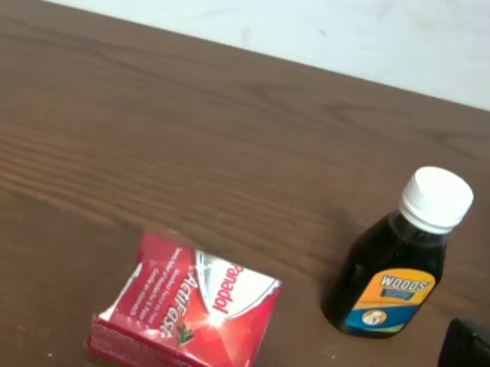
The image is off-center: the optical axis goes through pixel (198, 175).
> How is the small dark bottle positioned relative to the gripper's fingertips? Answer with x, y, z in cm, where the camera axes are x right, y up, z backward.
10.5, -2.2, -16.7
